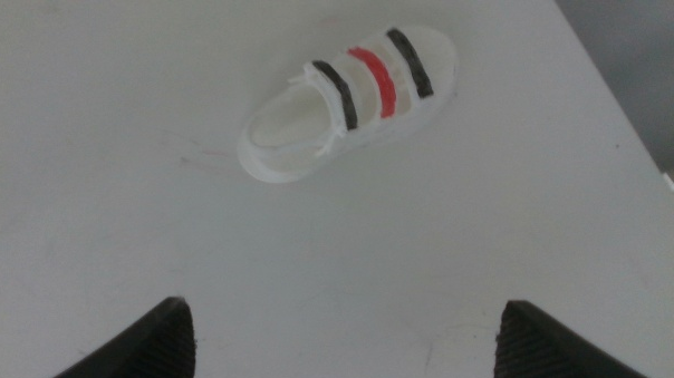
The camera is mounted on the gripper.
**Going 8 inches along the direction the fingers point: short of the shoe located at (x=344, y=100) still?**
No.

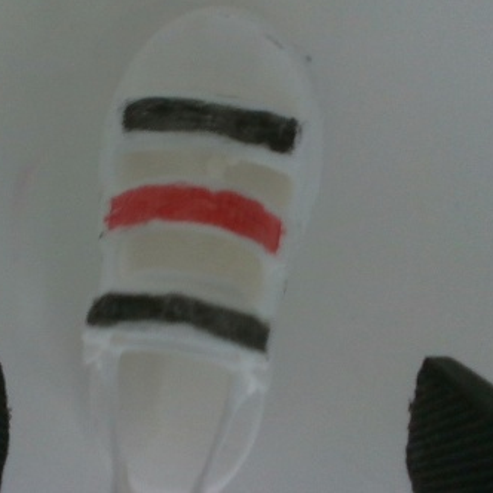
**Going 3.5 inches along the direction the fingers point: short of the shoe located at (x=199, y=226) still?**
No.

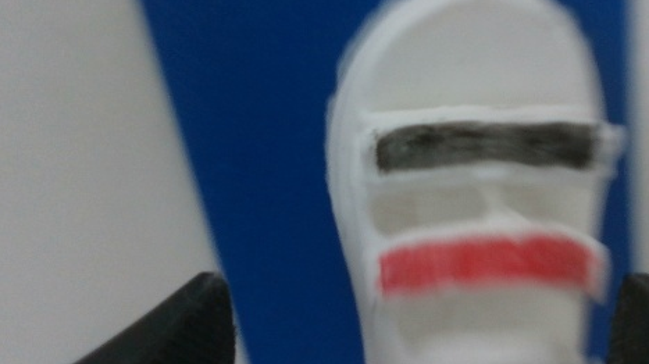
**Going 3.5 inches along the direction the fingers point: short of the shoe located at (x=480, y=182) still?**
No.

